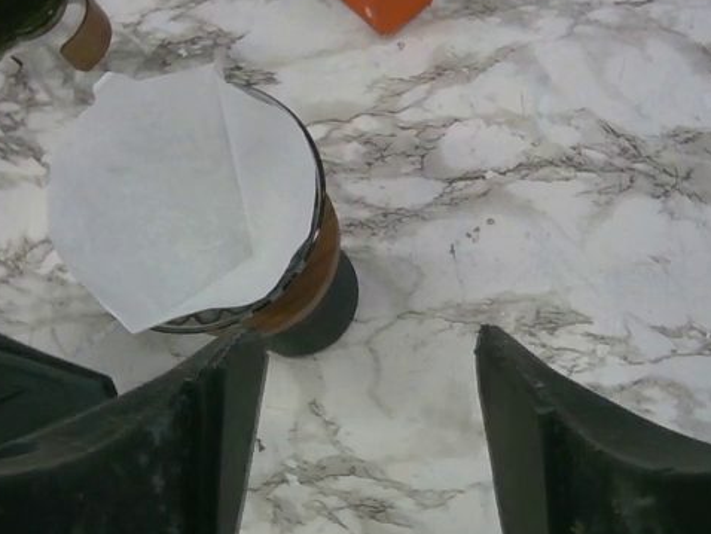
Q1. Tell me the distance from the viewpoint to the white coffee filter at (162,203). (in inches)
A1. Approx. 9.1 in

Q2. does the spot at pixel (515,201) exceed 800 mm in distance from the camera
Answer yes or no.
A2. No

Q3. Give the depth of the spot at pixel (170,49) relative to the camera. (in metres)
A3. Approx. 0.506 m

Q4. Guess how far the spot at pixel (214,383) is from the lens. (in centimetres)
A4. Approx. 11.0 cm

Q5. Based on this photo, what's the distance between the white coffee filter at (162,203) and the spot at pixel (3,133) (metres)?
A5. Approx. 0.368 m

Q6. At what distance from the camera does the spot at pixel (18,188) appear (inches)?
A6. Approx. 19.4 in

